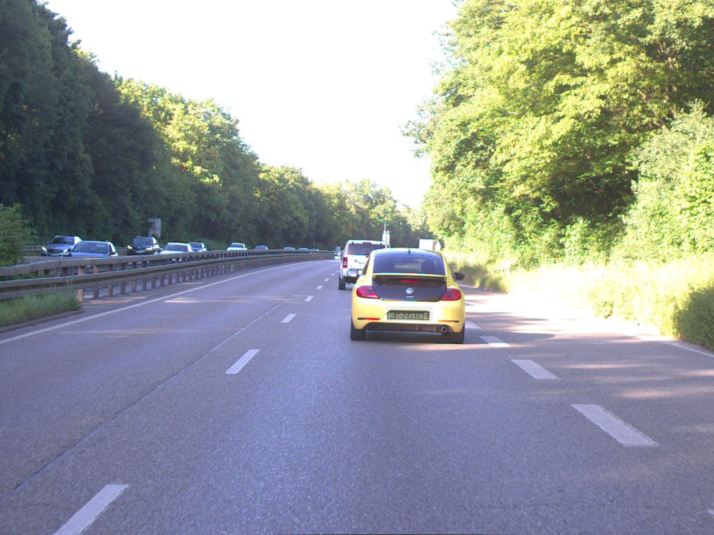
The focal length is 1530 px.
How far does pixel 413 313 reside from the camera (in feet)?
73.4

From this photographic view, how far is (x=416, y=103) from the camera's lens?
249ft

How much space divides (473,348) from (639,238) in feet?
99.5

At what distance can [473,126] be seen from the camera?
6154 cm

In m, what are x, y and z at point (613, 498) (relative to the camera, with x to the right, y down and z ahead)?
(1.56, 1.39, 9.26)

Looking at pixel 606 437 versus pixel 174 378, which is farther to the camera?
pixel 174 378

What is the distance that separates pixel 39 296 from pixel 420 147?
50435mm

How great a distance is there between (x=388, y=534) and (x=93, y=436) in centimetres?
429

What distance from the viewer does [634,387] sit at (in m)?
16.7

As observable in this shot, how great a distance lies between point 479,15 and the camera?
64.0 meters

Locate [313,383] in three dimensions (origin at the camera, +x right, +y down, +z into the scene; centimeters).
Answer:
(-46, 123, 1635)

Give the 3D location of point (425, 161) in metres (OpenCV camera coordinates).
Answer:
(3.40, -5.23, 75.51)

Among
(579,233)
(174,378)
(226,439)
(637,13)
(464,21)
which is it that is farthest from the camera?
(464,21)

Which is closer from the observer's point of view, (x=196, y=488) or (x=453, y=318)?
(x=196, y=488)

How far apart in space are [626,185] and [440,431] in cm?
5521

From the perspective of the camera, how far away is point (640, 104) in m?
52.4

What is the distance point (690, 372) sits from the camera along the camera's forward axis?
1909 cm

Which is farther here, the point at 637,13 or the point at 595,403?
the point at 637,13

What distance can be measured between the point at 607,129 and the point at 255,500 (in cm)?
4610

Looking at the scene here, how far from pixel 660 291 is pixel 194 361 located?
16.3m

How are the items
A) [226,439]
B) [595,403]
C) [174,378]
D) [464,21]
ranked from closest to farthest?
[226,439], [595,403], [174,378], [464,21]

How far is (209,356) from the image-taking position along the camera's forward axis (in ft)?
64.3

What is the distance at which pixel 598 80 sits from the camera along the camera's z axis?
5196cm
